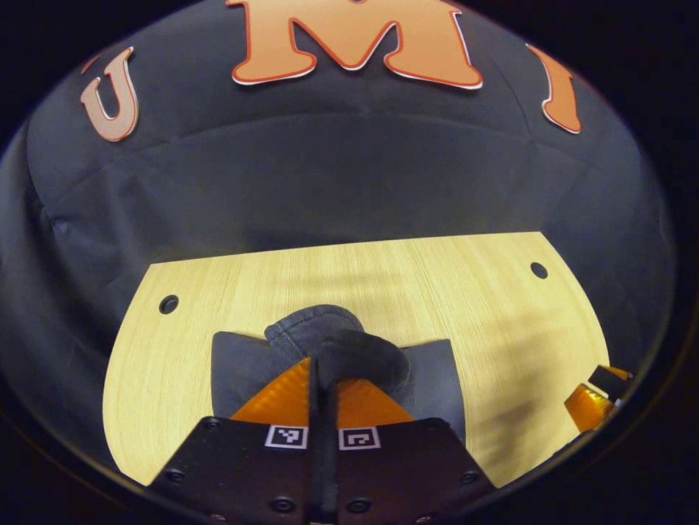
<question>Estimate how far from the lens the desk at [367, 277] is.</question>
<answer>439mm</answer>
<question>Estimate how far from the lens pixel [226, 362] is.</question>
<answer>287mm</answer>
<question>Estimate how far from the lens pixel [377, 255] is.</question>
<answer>486mm</answer>
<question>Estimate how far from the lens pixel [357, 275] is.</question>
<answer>441mm</answer>
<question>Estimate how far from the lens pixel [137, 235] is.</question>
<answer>388mm</answer>
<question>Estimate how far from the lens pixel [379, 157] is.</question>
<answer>363mm</answer>
